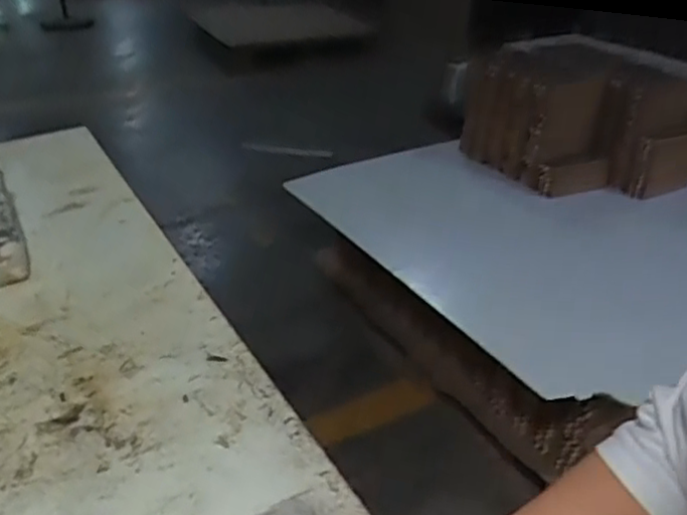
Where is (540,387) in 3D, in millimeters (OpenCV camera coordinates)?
(582, 385, 2035)

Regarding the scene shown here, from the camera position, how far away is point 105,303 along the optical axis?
76.2cm

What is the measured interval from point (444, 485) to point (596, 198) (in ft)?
2.575

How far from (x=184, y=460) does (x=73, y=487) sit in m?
0.089

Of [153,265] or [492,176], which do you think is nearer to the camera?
[153,265]

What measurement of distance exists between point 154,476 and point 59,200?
59.8cm

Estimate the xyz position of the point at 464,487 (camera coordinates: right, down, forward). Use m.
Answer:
(0.286, 0.545, 1.629)

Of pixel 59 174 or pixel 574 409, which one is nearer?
pixel 59 174

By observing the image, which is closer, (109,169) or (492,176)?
(109,169)

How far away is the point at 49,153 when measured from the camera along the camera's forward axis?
1.021 metres

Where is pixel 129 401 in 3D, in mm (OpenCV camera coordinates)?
(-198, 134, 629)

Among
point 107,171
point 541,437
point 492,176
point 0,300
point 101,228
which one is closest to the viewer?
point 0,300

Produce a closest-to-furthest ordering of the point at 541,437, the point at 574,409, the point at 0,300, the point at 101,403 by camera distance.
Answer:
1. the point at 101,403
2. the point at 0,300
3. the point at 574,409
4. the point at 541,437

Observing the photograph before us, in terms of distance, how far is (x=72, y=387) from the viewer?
2.117 feet

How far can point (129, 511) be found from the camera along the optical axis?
0.525m

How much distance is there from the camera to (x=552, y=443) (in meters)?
1.494

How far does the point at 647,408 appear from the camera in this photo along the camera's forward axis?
0.378 meters

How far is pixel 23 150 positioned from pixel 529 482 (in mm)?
1296

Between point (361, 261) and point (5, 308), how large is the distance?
4.267 ft

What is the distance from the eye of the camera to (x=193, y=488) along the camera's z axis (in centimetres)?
54.5

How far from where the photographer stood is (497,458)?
5.417 feet

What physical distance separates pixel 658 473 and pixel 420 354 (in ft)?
4.942

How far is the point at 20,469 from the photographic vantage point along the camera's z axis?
561 mm
